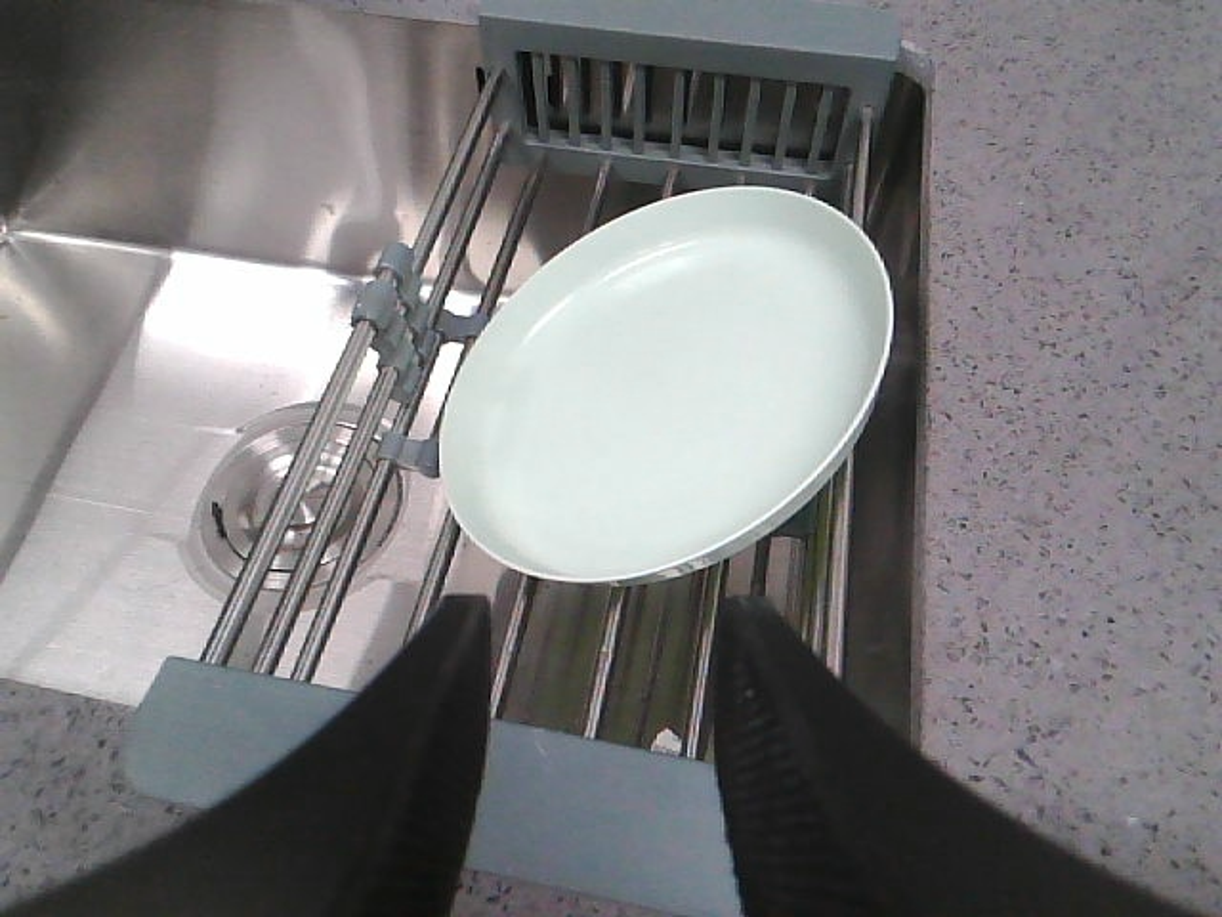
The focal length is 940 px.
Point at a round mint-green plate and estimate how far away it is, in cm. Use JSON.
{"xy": [674, 383], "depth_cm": 36.1}
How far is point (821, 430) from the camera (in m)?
0.303
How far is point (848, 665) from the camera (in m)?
0.274
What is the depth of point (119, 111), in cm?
53.6
